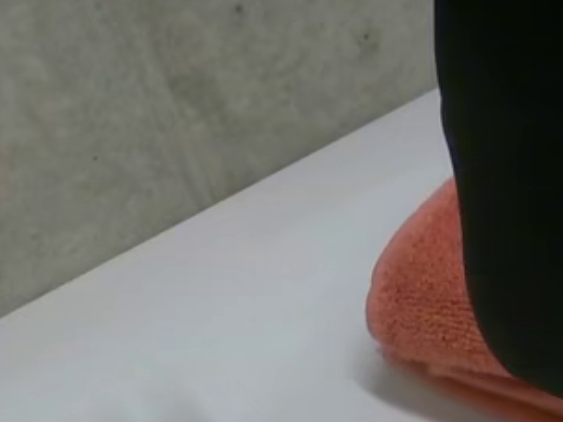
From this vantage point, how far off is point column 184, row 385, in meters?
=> It's 0.38 m away.
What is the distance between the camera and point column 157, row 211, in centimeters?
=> The camera is 66 cm from point column 157, row 211.
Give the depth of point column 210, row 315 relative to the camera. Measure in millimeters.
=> 458 mm from the camera.
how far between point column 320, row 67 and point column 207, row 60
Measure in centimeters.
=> It's about 12 cm.
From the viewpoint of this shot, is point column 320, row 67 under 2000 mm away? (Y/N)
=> Y
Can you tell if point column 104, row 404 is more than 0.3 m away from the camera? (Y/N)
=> Y
